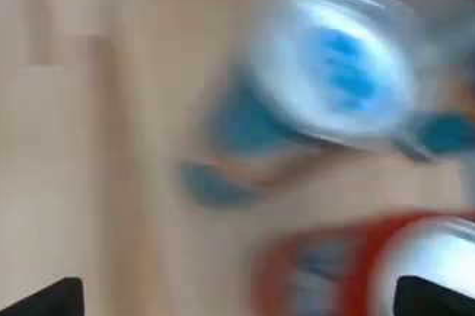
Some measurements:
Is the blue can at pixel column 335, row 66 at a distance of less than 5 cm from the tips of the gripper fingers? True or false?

false

